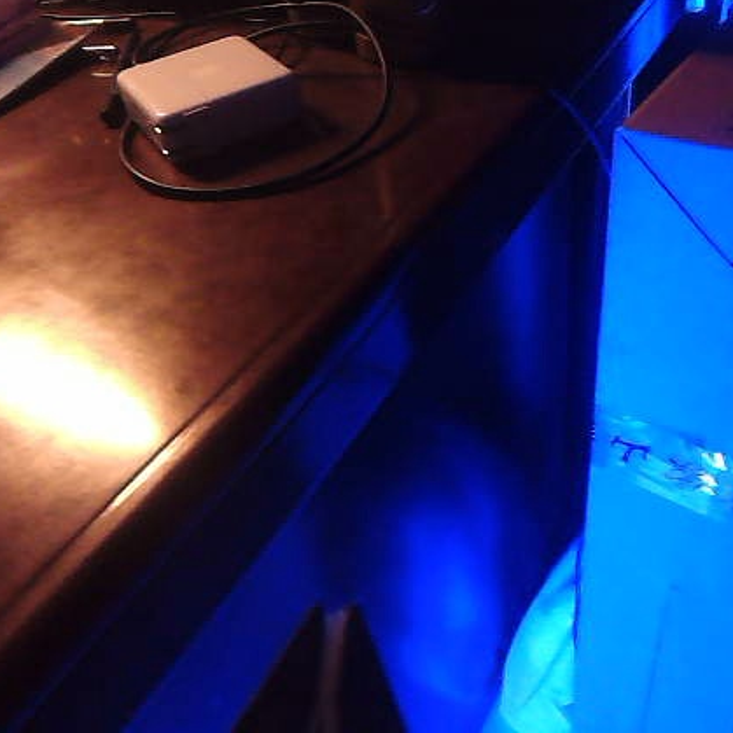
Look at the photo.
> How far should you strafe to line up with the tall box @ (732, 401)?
155 mm right
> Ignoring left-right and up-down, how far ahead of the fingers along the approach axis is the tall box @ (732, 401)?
237 mm
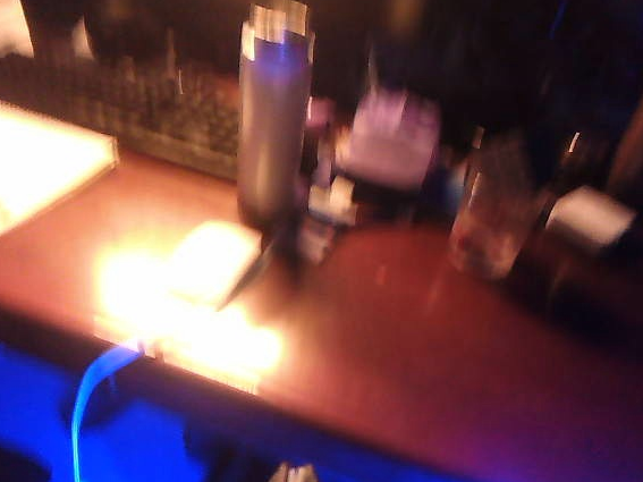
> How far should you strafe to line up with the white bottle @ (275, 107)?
62 mm left
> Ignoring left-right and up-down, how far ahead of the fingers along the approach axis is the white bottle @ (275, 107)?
430 mm
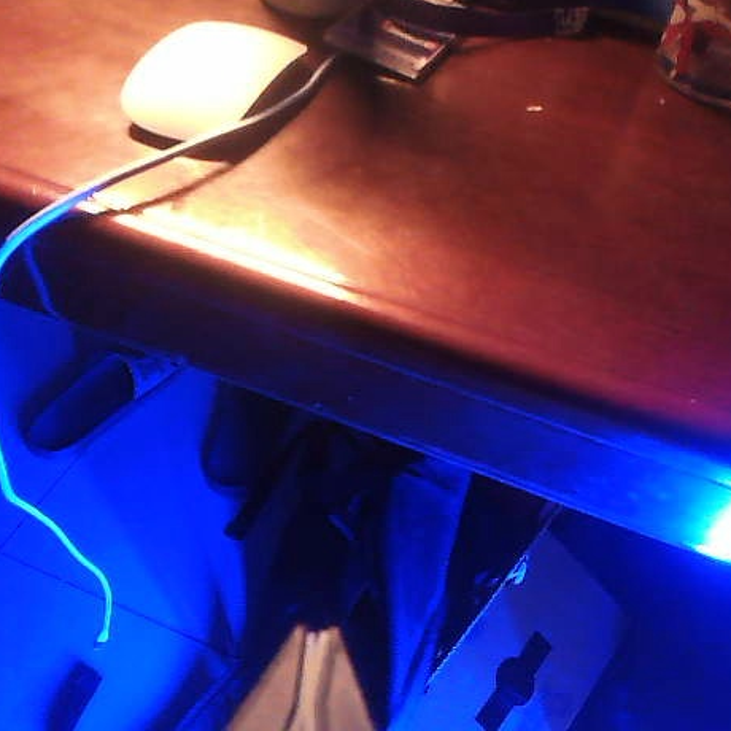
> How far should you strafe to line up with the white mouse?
75 mm left
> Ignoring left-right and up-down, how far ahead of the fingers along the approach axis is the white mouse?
287 mm
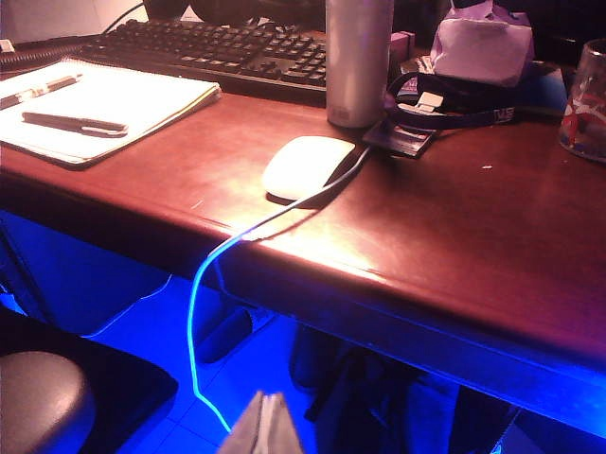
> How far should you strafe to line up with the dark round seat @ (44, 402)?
177 mm left
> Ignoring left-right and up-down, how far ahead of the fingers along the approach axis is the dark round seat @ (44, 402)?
136 mm
